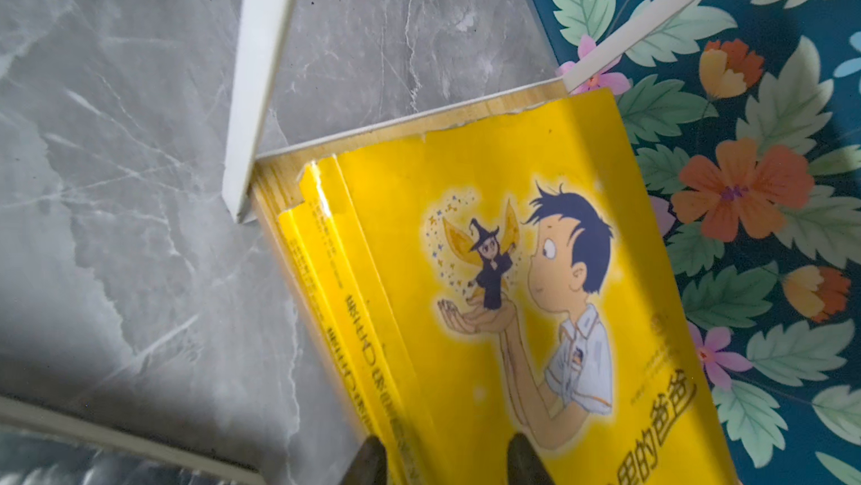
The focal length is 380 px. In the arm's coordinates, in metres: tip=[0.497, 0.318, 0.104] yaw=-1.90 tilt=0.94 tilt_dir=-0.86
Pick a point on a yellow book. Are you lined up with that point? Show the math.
Yellow book: at (503, 247)
Going straight down, the gripper lands at: (325, 417)
Error right in the image ≈ 0.038 m
Error up in the image ≈ 0.058 m
Image right, in the arm's axes = (cos(yaw), sin(yaw)) = (cos(-1.90), sin(-1.90)) = (-0.323, -0.946)
Image up, in the arm's axes = (-sin(yaw), cos(yaw)) = (0.946, -0.323)
Move = error right × image right + error up × image up = 0.038 × (-0.323, -0.946) + 0.058 × (0.946, -0.323) = (0.043, -0.055) m
Goal = tip + move = (0.497, 0.318) + (0.043, -0.055) = (0.540, 0.263) m
Length of the move = √(0.043² + (-0.055)²) = 0.070 m
Lined up (within 0.02 m)? 0.070 ≥ 0.02, so no
